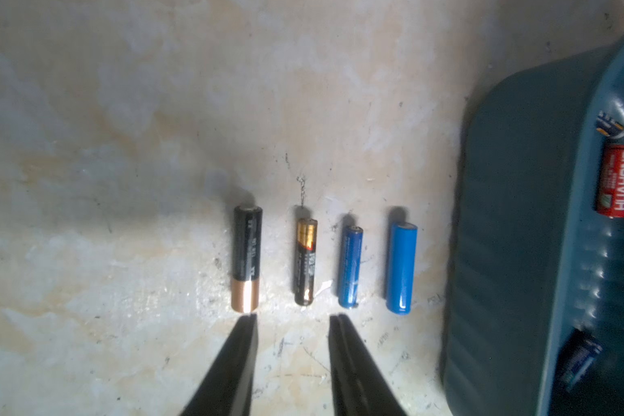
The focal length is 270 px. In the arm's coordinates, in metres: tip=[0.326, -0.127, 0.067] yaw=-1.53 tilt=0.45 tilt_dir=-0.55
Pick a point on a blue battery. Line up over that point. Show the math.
Blue battery: at (403, 230)
Spot straight below the gripper: (276, 263)
Gap right in the picture ~ 0.069 m
Gap up in the picture ~ 0.014 m
Picture right, in the arm's axes = (cos(yaw), sin(yaw)) = (cos(-1.53), sin(-1.53)) = (0.041, -0.999)
Picture up, in the arm's axes = (-sin(yaw), cos(yaw)) = (0.999, 0.041)
Move = gap right * picture right + gap up * picture up = 0.069 * (0.041, -0.999) + 0.014 * (0.999, 0.041) = (0.017, -0.068) m
Target = tip + move = (0.326, -0.127) + (0.017, -0.068) = (0.343, -0.195) m
Length of the move = sqrt(0.017**2 + (-0.068)**2) = 0.070 m
Already lined up (within 0.02 m)? 0.070 >= 0.02, so no
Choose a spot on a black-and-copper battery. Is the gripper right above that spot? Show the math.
Black-and-copper battery: at (306, 225)
Spot straight below the gripper: (276, 263)
Gap right in the picture ~ 0.014 m
Gap up in the picture ~ 0.020 m
Picture right, in the arm's axes = (cos(yaw), sin(yaw)) = (cos(-1.53), sin(-1.53)) = (0.041, -0.999)
Picture up, in the arm's axes = (-sin(yaw), cos(yaw)) = (0.999, 0.041)
Move = gap right * picture right + gap up * picture up = 0.014 * (0.041, -0.999) + 0.020 * (0.999, 0.041) = (0.021, -0.013) m
Target = tip + move = (0.326, -0.127) + (0.021, -0.013) = (0.347, -0.140) m
Length of the move = sqrt(0.021**2 + (-0.013)**2) = 0.025 m
Lined up (within 0.02 m)? 0.025 >= 0.02, so no
